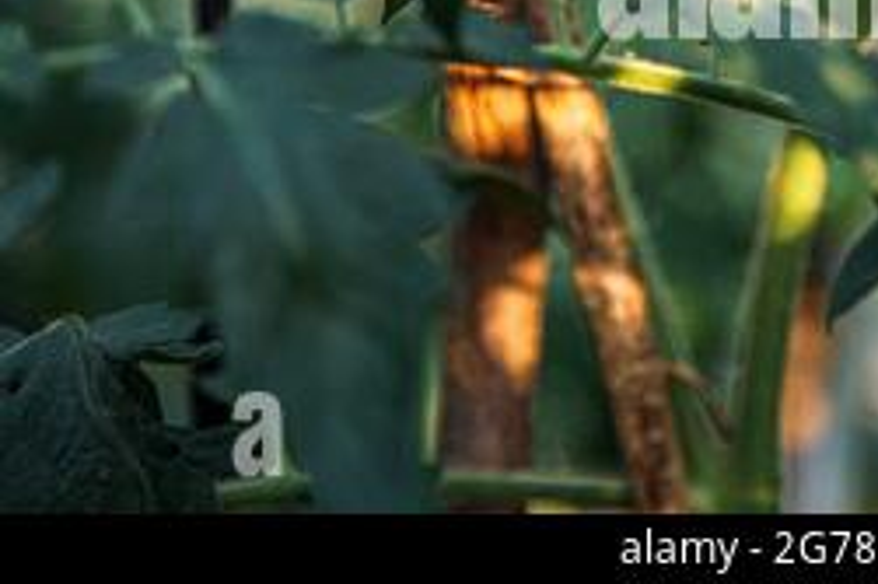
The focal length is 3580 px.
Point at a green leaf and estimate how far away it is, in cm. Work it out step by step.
Pixel: (299, 250)
Edges: (218, 43), (400, 508)
Span in the image = sqrt((400 - 218)^2 + (508 - 43)^2) = 499 px
True span ≈ 11.9 cm
Depth = focal length * true span / span in the image = 3580 * 11.9 / 499 = 85.4 cm
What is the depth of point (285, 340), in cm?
84.4
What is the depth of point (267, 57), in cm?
89.2
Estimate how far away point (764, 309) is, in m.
1.202
